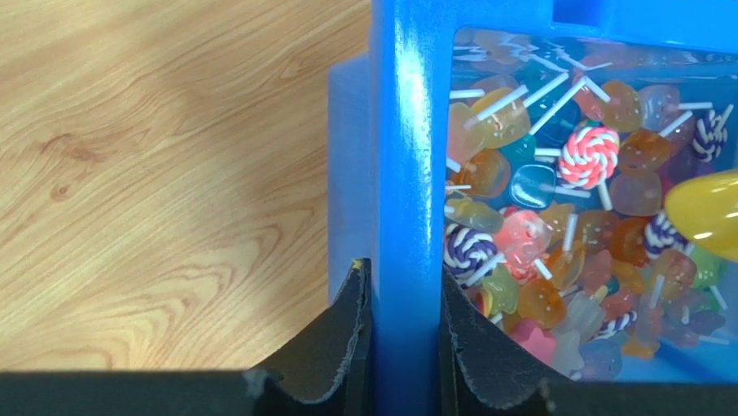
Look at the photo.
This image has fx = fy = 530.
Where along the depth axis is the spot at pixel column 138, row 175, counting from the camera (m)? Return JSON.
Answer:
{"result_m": 0.251}
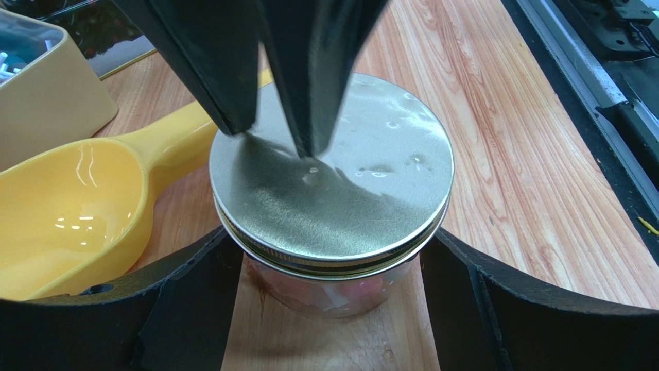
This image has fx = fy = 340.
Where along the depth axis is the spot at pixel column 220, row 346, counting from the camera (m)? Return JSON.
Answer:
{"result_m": 0.115}
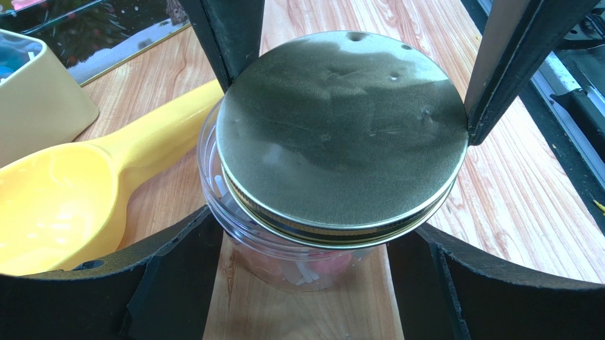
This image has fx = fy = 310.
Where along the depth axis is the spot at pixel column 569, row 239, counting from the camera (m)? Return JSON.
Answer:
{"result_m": 0.163}
